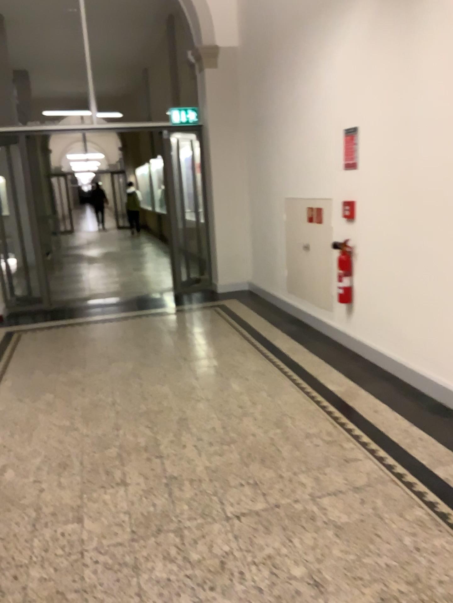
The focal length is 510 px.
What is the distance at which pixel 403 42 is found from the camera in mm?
3098

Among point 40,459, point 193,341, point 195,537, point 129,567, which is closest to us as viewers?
point 129,567

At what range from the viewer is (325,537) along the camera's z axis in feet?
6.58

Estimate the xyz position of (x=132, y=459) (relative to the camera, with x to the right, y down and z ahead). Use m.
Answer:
(-0.50, 0.88, 2.70)

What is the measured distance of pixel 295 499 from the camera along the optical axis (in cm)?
226

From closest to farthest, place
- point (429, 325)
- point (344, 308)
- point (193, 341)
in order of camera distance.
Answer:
point (429, 325) < point (344, 308) < point (193, 341)

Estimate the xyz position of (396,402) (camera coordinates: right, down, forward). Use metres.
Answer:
(1.06, 0.67, 3.15)

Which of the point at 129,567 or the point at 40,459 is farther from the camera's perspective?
the point at 40,459

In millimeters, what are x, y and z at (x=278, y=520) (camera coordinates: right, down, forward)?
(222, 948, 2125)

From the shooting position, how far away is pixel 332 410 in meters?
3.12

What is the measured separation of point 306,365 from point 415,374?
0.86 meters

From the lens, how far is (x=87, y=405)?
339 centimetres

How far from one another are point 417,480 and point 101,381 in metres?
2.34

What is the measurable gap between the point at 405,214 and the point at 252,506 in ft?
6.79

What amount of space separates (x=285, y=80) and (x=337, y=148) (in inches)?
46.3

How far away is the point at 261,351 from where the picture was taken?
434 centimetres

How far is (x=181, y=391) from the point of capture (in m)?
3.56

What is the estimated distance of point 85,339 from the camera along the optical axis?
4926 mm

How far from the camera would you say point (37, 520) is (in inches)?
87.4

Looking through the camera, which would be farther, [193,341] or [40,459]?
[193,341]

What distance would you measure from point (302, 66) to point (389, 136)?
4.87 feet

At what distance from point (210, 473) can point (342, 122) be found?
280cm
